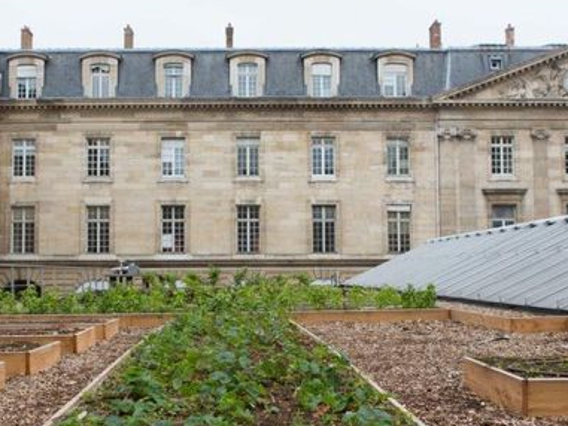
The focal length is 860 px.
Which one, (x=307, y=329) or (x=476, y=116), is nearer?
(x=307, y=329)

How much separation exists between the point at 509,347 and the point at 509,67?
2488cm

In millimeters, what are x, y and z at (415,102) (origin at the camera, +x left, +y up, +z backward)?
(-4942, 4200, -32712)

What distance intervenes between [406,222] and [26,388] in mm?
26876

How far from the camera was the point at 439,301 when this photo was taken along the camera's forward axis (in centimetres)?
1693

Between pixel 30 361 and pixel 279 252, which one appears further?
pixel 279 252

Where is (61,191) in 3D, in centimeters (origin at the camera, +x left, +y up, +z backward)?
(851, 82, -3245)

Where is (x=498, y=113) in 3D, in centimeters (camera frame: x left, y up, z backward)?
(-810, 376, -3299)

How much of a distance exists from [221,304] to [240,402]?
8095 mm

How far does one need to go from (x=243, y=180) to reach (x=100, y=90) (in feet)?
21.6

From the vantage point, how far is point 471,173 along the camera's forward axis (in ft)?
109

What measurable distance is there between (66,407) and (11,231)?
2814 cm

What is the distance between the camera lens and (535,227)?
732 inches

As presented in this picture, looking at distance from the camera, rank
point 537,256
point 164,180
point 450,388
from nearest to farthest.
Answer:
point 450,388
point 537,256
point 164,180

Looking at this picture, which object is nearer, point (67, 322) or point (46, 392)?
point (46, 392)

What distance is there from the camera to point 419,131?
33007 mm

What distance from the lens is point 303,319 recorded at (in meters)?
14.0

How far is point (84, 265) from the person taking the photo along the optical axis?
32.1m

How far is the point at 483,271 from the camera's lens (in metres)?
16.3

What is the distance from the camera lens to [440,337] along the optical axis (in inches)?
429

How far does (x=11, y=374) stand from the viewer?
7819 millimetres

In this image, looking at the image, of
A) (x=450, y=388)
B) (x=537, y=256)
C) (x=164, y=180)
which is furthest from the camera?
(x=164, y=180)

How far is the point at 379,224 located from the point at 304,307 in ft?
60.1
